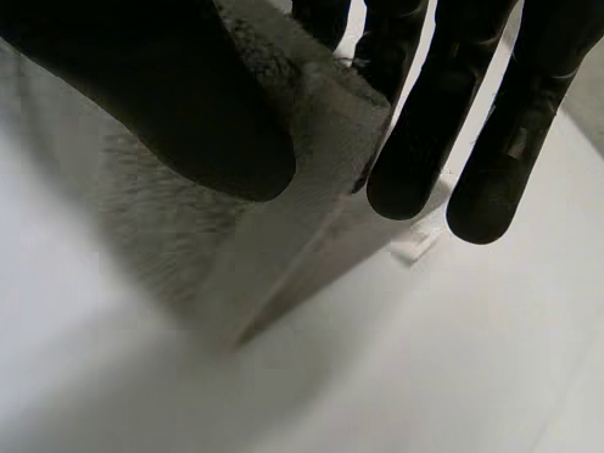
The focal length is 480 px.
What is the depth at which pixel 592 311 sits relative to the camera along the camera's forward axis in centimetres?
40.5

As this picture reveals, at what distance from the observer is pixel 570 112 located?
62.8 centimetres

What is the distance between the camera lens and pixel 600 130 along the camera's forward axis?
61.3cm

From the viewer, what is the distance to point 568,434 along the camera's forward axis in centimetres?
32.3

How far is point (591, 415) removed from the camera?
33.9 centimetres

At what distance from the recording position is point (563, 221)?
48.2cm

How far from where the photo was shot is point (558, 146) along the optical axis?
566mm

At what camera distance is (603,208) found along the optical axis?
1.783 feet

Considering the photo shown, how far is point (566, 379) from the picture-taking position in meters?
0.344
